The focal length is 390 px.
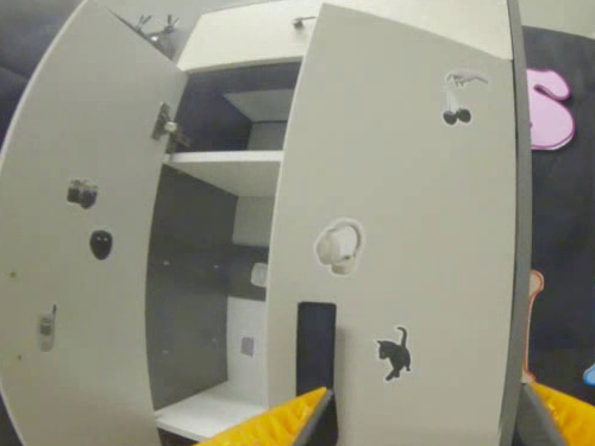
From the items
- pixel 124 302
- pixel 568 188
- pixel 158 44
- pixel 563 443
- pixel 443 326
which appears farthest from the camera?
pixel 158 44

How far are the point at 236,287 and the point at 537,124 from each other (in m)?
0.766

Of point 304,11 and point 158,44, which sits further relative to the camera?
point 158,44

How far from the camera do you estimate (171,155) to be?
1.825 feet

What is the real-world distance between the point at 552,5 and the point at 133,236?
2.652 metres

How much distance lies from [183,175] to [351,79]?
342 mm

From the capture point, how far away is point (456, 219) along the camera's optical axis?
0.378 m

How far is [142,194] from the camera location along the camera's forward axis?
0.506 metres

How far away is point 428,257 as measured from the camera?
0.372m

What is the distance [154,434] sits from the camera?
0.471 m

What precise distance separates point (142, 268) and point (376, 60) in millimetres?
427

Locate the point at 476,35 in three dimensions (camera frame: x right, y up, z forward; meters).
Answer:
(0.229, 0.310, 0.436)

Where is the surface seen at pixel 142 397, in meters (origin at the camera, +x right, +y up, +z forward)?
(-0.248, -0.272, 0.472)

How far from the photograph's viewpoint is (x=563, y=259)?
65.5 centimetres

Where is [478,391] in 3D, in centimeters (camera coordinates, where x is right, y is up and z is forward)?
(18.9, -21.8, 35.1)

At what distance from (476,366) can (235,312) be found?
0.522m

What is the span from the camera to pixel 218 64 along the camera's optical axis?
550 millimetres

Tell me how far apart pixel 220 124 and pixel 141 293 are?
0.361m

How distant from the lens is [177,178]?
0.591 metres

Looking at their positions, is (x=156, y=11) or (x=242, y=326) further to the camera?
(x=156, y=11)

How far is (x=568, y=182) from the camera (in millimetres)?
668

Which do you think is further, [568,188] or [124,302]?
[568,188]

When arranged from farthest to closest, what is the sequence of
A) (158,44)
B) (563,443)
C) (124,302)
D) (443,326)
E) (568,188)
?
(158,44) > (568,188) > (124,302) > (443,326) > (563,443)
